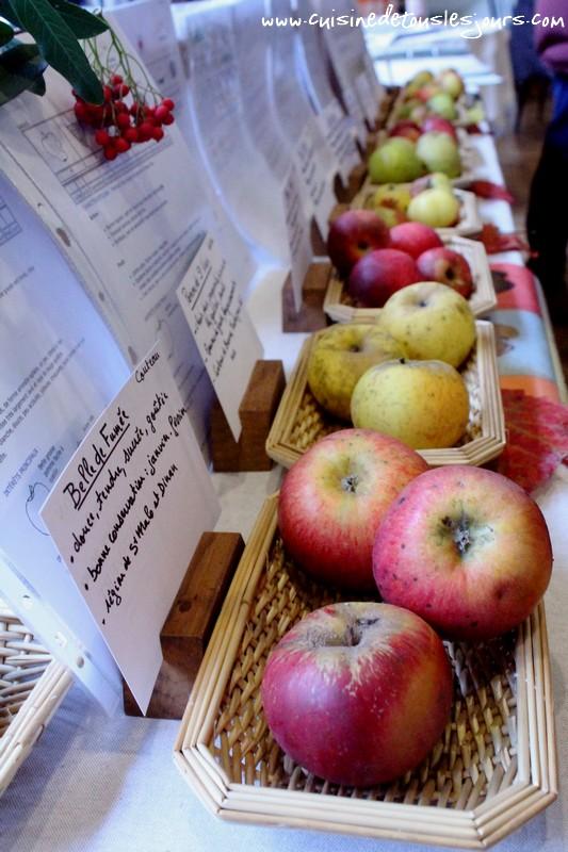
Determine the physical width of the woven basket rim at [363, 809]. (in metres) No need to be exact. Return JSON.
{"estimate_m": 0.15}
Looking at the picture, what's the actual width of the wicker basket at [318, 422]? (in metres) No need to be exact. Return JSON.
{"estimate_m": 0.14}
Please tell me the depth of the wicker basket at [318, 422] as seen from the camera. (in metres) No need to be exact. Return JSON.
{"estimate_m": 0.72}
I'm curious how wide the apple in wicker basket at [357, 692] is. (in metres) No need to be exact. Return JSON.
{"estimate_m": 0.08}
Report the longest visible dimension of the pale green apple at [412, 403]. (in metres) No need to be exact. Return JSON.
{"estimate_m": 0.07}
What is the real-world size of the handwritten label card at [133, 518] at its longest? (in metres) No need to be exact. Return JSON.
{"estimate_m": 0.16}
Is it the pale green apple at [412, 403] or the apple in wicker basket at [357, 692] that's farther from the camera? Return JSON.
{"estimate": "pale green apple"}
